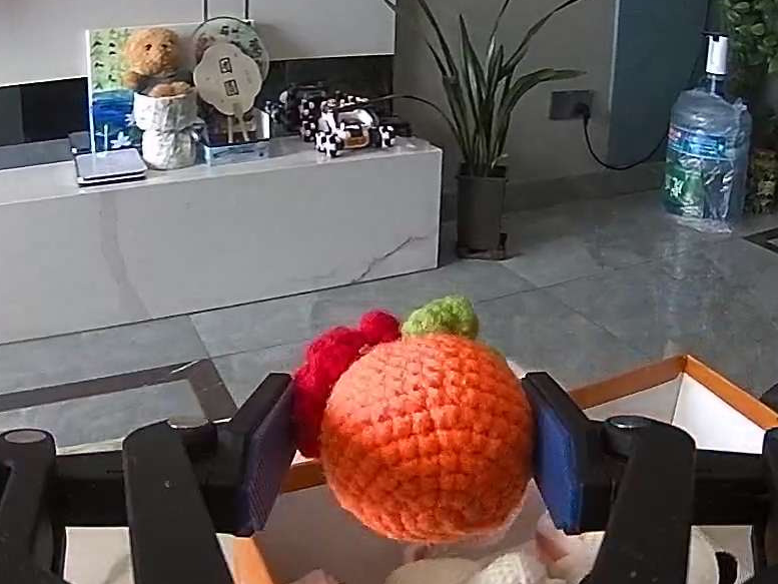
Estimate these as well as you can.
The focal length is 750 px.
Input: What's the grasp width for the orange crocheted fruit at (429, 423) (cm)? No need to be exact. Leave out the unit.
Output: 4
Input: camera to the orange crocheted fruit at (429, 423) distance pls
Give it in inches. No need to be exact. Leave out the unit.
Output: 5
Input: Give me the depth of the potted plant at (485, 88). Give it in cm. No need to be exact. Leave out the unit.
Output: 179
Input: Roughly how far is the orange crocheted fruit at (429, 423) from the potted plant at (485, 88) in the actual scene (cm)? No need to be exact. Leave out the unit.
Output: 172
